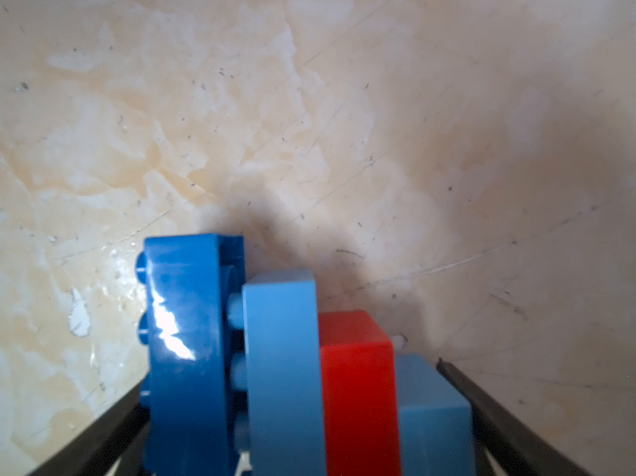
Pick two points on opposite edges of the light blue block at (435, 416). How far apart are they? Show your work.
Real size ≈ 1.9 cm
Opposite edges: (398, 419), (471, 415)
Size in pixels = √((471 − 398)² + (419 − 415)²) = 73 px
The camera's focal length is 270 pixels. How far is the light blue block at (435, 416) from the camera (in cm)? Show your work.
Depth = focal length × real size ÷ size in pixels = 270 × 1.9 ÷ 73 = 7.0 cm
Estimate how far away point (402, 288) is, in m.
0.102
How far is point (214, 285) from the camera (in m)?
0.070
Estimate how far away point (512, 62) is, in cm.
10.4
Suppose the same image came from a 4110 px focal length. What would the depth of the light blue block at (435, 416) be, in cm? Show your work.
Depth = focal length × real size ÷ size in pixels = 4110 × 1.9 ÷ 73 = 107.0 cm
